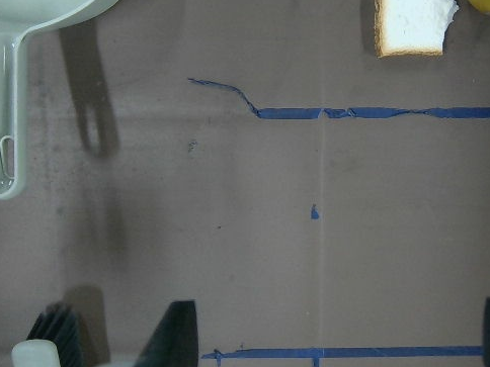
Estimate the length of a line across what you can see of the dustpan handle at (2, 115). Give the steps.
Real size ~ 12.7 cm
Endpoints: (2, 198), (3, 34)
Size in pixels = sqrt((3 - 2)**2 + (198 - 34)**2) = 164 px
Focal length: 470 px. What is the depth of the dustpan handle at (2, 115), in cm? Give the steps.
Depth = focal length * real size / size in pixels = 470 * 12.7 / 164 = 36.4 cm
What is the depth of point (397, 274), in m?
0.46
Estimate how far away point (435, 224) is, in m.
0.45
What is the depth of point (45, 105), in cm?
43.3
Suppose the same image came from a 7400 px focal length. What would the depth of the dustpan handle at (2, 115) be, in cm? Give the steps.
Depth = focal length * real size / size in pixels = 7400 * 12.7 / 164 = 573.0 cm
